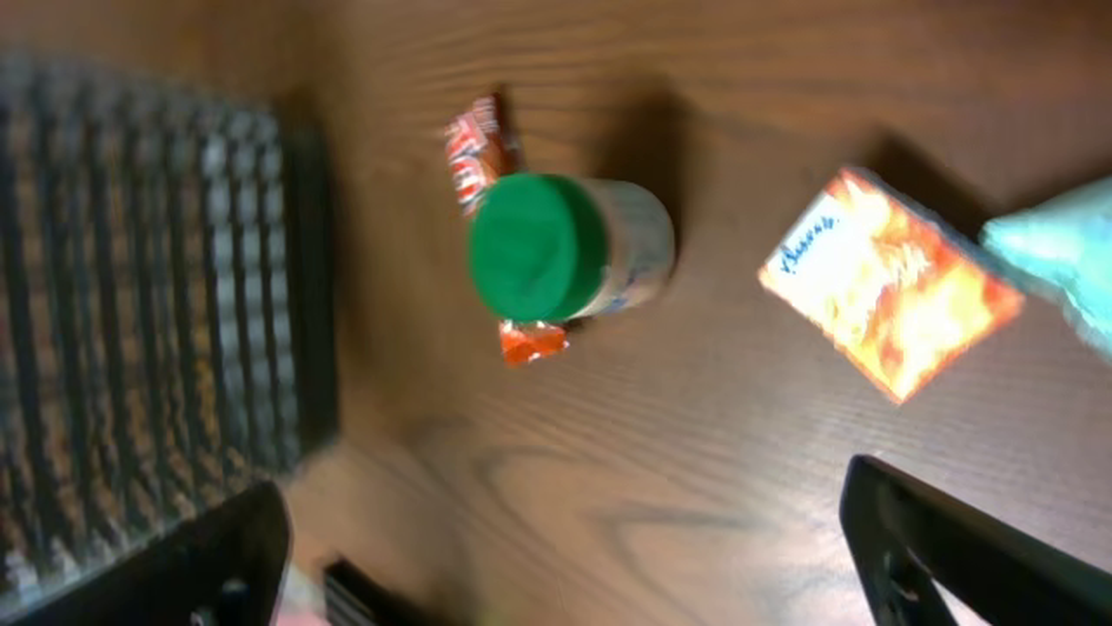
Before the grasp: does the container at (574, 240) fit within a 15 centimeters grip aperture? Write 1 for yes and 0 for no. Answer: 1
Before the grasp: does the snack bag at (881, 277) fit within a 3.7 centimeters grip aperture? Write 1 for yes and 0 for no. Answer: 0
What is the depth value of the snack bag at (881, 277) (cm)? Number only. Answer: 19.7
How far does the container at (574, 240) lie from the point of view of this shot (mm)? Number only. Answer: 228
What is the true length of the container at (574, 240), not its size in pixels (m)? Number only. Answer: 0.098
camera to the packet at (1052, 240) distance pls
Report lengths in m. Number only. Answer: 0.168
